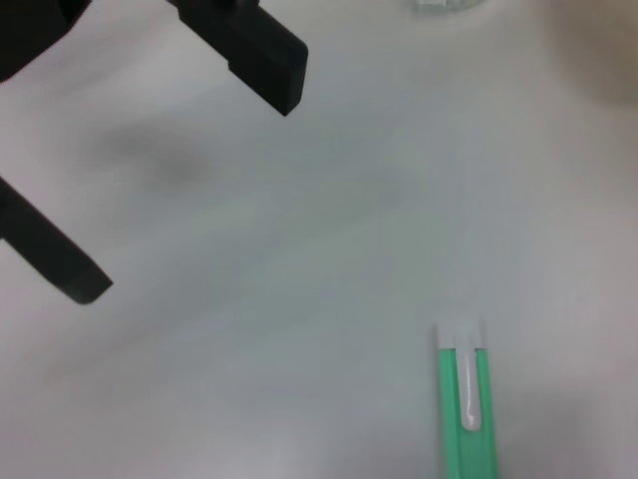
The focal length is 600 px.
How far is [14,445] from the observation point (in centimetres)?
20.3

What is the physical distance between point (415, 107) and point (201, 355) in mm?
124

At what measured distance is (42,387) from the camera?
0.210 meters

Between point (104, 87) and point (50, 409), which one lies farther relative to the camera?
point (104, 87)

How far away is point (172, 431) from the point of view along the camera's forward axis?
20.1 cm

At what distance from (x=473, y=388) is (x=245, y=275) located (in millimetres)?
87

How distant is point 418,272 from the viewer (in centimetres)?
21.4

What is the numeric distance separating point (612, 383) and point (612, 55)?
5.06 inches

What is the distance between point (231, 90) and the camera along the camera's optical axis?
247 millimetres

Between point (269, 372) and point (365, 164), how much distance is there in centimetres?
8.6

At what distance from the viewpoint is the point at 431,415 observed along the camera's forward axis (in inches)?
7.75

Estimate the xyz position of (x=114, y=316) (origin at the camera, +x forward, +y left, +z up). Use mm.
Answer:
(217, 75, -27)

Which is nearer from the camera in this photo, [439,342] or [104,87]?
[439,342]

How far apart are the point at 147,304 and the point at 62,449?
54 millimetres

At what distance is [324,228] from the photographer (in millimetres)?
223

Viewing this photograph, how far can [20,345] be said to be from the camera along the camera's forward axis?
0.707ft

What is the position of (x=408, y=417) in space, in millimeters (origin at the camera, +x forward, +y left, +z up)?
(197, -27, -57)

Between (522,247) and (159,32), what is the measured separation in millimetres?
174

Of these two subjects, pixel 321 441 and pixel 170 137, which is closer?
pixel 321 441

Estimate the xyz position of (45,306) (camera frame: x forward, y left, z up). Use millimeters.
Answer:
(220, 101, -24)

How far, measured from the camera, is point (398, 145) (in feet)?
0.765
